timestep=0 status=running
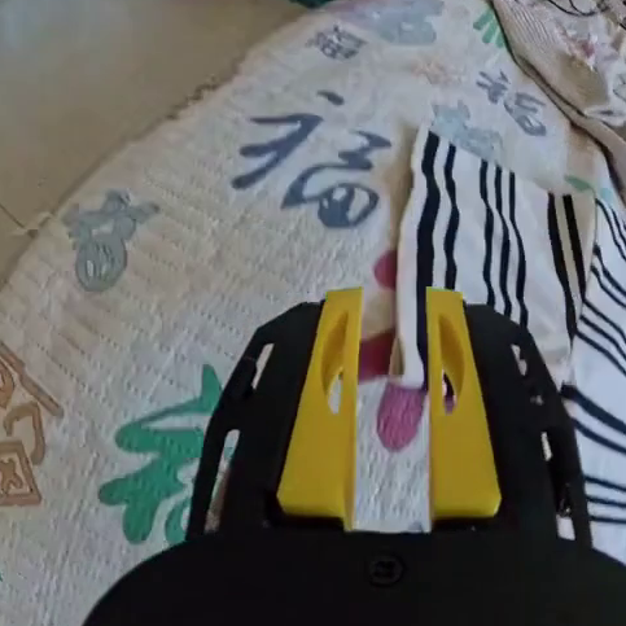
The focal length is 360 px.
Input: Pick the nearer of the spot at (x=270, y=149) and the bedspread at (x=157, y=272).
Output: bedspread at (x=157, y=272)
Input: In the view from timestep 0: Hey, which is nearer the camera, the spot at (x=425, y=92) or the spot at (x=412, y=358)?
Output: spot at (x=412, y=358)
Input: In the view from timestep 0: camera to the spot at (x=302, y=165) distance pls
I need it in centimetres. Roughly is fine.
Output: 24
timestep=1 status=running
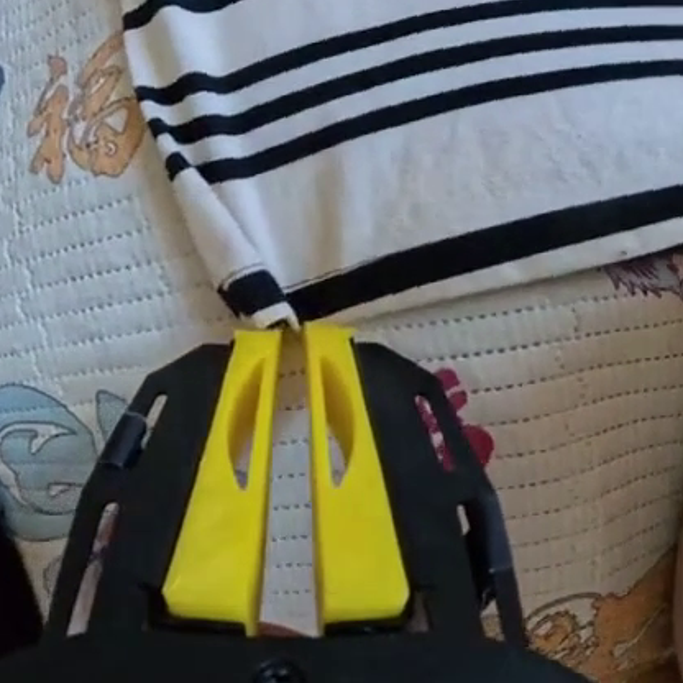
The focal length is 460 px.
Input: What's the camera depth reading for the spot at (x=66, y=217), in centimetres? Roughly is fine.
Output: 17
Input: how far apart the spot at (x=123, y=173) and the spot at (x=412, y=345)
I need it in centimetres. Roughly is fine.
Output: 13
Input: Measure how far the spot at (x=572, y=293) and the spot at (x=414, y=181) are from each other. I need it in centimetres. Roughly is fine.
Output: 7
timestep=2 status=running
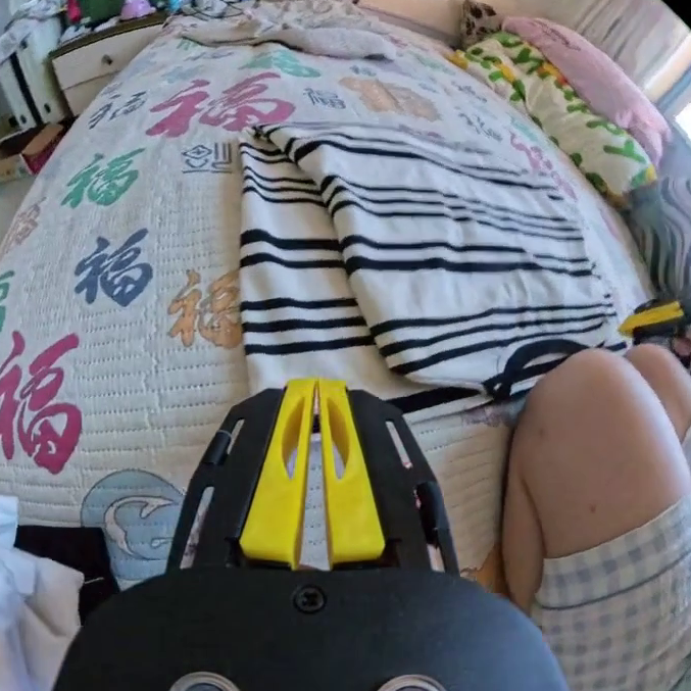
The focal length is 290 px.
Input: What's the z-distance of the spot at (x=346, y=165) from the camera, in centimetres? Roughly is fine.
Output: 28
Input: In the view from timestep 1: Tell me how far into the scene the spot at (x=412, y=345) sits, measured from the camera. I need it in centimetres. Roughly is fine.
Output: 17
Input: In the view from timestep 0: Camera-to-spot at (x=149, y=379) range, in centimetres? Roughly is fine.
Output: 19
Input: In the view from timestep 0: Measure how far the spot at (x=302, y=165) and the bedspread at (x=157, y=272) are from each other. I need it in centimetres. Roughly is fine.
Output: 12
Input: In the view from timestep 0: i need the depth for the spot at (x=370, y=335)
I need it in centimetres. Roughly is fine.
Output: 22
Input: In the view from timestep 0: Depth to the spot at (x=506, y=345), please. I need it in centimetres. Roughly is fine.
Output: 9
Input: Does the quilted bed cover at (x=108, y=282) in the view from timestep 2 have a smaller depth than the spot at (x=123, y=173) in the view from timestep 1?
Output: No
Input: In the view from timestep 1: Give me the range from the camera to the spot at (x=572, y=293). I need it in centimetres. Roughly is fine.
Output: 16
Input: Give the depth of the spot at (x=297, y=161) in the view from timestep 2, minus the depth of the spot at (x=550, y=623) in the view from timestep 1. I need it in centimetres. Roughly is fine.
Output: 8
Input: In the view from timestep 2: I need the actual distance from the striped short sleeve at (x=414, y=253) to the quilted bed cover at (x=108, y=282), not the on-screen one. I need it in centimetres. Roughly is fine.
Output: 28
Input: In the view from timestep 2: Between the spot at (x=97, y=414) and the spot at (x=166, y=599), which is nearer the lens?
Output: spot at (x=166, y=599)
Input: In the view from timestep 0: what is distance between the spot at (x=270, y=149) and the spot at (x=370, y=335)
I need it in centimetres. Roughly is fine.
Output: 15
